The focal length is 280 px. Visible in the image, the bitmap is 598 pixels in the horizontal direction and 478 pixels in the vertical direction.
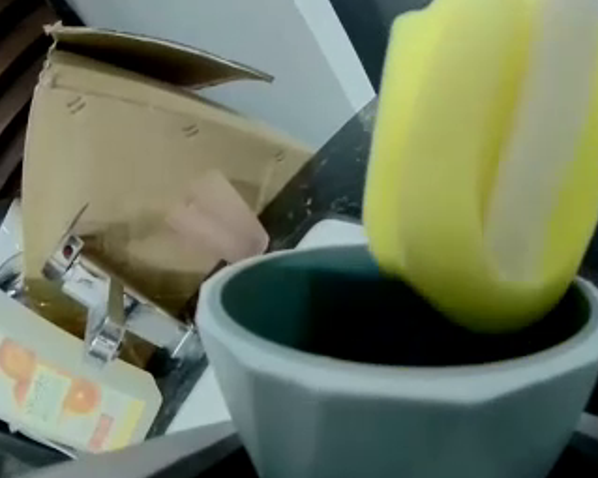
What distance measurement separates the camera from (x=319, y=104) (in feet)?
2.66

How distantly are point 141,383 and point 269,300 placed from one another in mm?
302

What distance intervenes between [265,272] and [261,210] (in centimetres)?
34.4

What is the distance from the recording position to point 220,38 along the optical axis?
0.84 meters

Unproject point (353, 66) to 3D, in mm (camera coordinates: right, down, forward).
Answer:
(120, -462, 701)

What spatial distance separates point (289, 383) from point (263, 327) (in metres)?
0.05

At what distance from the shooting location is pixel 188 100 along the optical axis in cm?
32.0

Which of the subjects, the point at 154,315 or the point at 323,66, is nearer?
the point at 154,315

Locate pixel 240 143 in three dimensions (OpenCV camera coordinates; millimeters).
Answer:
(-78, -123, 377)

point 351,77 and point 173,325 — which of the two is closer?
point 173,325

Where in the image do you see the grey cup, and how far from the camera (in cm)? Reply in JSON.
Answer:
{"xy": [407, 439], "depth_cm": 3.4}

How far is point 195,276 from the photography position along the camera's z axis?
393mm

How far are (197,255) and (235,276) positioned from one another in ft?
1.08

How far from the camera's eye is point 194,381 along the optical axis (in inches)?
11.56

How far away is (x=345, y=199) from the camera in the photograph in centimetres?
31.9

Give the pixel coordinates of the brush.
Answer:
(492, 158)

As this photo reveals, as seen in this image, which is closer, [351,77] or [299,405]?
[299,405]

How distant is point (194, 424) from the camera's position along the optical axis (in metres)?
0.26

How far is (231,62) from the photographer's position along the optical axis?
0.32 metres
